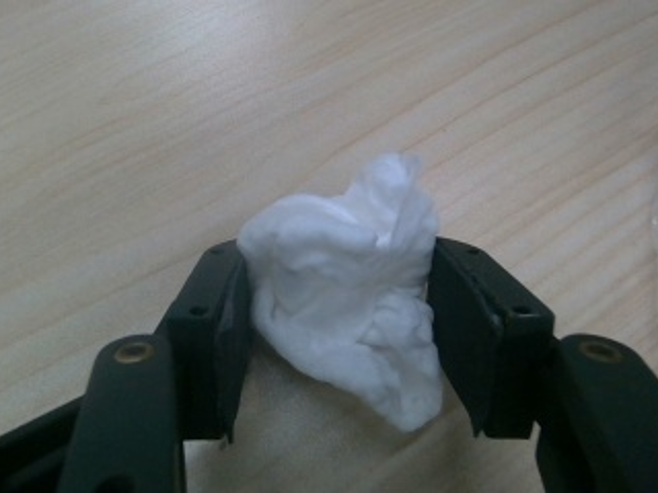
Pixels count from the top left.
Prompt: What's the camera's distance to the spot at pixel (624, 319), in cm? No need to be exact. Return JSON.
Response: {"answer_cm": 12}

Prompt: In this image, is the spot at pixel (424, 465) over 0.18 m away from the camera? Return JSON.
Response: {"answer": false}

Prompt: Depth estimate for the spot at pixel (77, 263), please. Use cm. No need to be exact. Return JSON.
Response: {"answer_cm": 11}

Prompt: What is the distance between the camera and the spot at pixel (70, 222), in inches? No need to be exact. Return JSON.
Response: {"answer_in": 5}

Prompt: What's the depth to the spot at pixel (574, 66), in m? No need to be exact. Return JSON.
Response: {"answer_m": 0.16}

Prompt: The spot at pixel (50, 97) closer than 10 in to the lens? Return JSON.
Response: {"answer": true}

